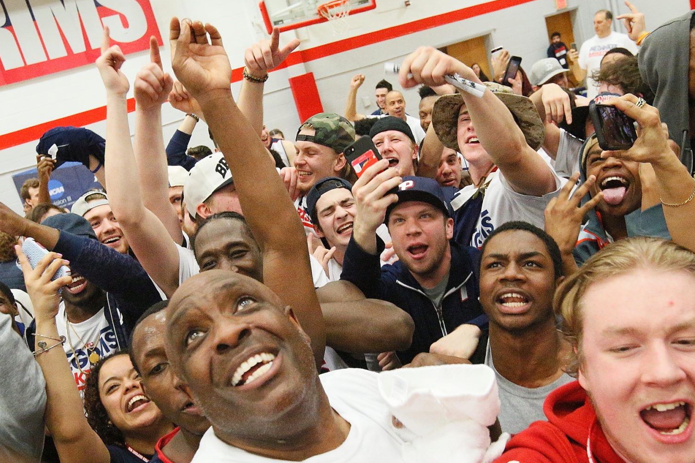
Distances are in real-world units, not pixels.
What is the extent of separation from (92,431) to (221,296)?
2.98ft

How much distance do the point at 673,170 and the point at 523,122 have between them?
5.13ft

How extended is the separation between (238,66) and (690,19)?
8251mm

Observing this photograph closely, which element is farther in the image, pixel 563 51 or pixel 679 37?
pixel 563 51

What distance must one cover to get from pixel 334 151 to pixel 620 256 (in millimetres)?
2945

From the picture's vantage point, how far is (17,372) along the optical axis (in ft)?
6.59

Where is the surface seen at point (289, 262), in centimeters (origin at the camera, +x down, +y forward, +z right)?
(10, 201, -18)

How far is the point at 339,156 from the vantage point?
13.9ft

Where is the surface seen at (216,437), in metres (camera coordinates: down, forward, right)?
(0.49, 1.46, -0.31)

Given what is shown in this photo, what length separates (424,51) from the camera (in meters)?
2.35

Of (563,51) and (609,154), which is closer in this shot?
(609,154)

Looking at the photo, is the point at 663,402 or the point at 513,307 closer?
the point at 663,402

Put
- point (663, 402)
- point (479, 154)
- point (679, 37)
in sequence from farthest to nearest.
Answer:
1. point (479, 154)
2. point (679, 37)
3. point (663, 402)

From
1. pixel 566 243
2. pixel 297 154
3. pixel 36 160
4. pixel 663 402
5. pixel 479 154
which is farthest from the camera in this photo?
pixel 36 160

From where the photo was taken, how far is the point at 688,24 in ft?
9.77

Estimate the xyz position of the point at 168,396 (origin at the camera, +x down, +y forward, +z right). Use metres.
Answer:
(0.52, 1.95, -0.56)

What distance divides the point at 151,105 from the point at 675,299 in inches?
82.0

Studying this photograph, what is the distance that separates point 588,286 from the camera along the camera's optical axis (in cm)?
143

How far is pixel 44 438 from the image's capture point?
90.6 inches

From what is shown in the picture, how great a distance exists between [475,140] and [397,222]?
1208 mm

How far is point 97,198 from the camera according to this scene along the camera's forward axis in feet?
12.9

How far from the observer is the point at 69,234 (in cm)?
252

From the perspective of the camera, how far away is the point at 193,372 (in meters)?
1.46
